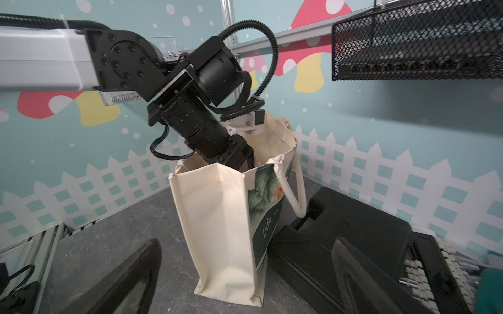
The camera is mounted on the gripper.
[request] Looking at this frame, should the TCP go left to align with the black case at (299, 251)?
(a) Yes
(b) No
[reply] (b)
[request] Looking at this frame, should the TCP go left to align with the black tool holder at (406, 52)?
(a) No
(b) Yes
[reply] (a)
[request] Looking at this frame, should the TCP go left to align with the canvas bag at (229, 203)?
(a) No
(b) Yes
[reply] (b)
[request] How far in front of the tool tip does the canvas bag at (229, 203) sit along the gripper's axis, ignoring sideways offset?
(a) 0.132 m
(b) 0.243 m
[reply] (a)
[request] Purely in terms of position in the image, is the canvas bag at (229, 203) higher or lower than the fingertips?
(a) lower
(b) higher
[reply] (b)
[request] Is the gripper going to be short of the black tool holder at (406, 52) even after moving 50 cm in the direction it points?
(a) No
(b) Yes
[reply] (a)
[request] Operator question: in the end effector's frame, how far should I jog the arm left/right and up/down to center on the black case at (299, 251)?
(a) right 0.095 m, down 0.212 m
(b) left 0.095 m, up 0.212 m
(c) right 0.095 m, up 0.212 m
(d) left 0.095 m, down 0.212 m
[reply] (a)
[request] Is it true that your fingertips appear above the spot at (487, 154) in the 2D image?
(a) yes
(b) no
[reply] (b)
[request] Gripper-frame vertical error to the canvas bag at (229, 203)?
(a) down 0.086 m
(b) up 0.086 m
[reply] (a)
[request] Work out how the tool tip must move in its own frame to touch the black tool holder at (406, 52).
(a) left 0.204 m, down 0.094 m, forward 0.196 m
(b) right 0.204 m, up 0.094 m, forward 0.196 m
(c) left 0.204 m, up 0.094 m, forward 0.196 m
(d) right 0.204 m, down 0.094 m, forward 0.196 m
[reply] (b)
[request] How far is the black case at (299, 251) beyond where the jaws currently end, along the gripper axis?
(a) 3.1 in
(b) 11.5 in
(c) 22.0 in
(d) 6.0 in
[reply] (d)
